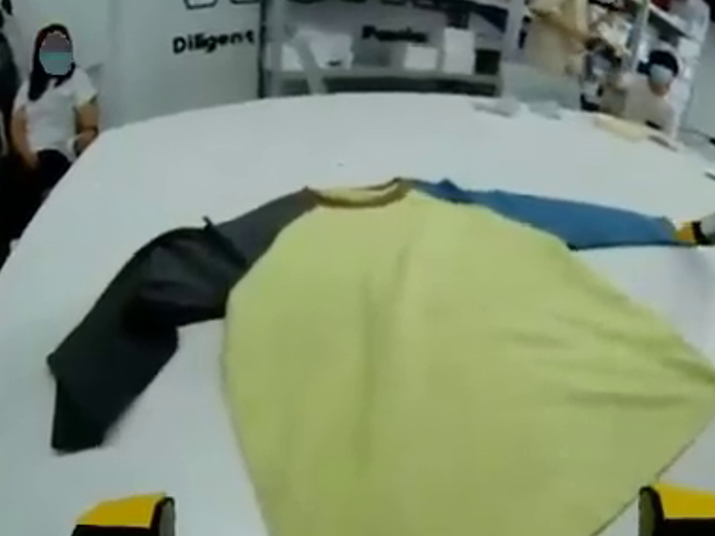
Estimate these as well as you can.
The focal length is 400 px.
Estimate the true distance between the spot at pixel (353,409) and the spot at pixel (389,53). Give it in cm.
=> 274.5 cm
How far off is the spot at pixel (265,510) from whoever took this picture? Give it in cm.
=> 16.9 cm
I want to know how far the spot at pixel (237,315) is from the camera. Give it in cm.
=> 28.3 cm
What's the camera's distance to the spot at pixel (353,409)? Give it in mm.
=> 223 mm
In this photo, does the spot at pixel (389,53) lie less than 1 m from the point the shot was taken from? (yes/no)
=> no
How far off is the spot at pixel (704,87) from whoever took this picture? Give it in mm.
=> 3177 mm
